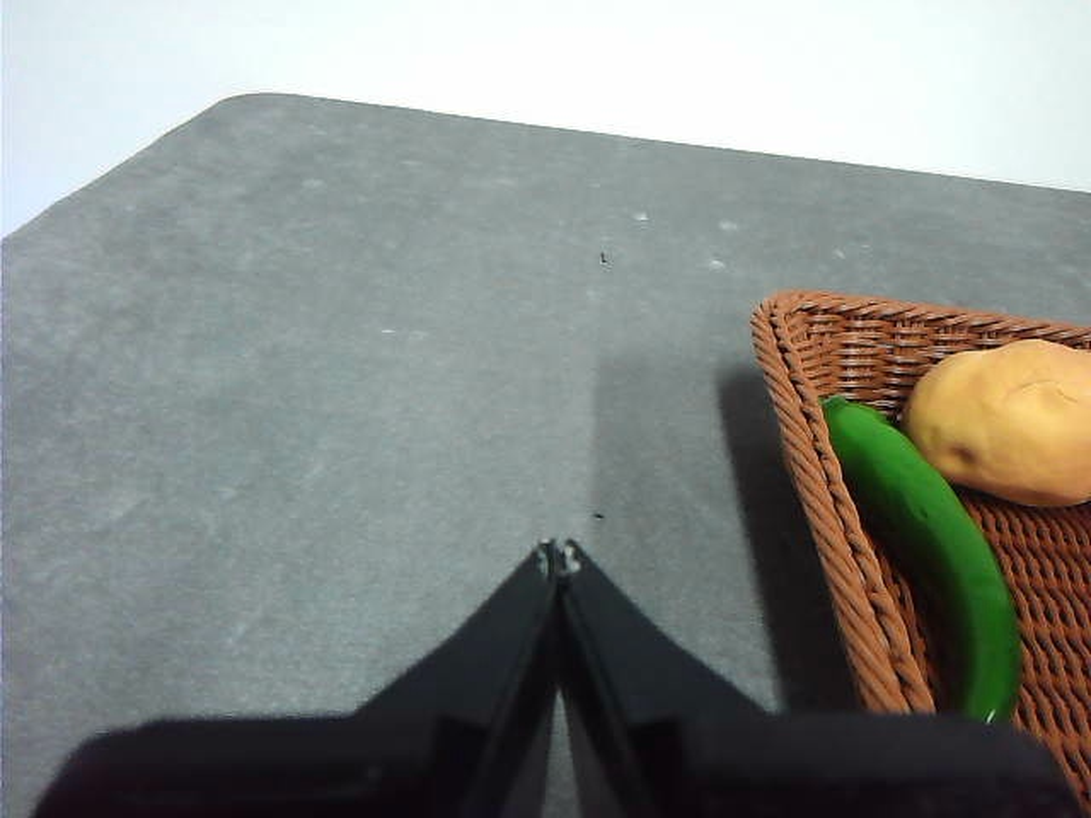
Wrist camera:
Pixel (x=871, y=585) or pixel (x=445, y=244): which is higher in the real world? The one that's higher is pixel (x=871, y=585).
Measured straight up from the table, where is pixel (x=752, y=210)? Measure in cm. Pixel (x=752, y=210) is 0.0 centimetres above the table.
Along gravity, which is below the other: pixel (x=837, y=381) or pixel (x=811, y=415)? Of pixel (x=837, y=381) and pixel (x=811, y=415), pixel (x=837, y=381) is lower.
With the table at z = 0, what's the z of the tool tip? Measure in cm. The fingertips are 11.7 centimetres off the table.
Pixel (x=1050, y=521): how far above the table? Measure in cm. Pixel (x=1050, y=521) is 1.6 centimetres above the table.
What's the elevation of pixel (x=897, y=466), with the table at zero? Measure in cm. Pixel (x=897, y=466) is 4.1 centimetres above the table.
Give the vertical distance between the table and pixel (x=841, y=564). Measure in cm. Relative to the table, the height of pixel (x=841, y=564) is 5.8 centimetres.
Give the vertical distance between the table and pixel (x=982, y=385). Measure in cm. Relative to the table, the height of pixel (x=982, y=385) is 6.3 centimetres.
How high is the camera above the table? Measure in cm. The lens's height over the table is 21.3 centimetres.
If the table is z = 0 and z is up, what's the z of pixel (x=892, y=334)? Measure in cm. Relative to the table, the height of pixel (x=892, y=334) is 5.2 centimetres.
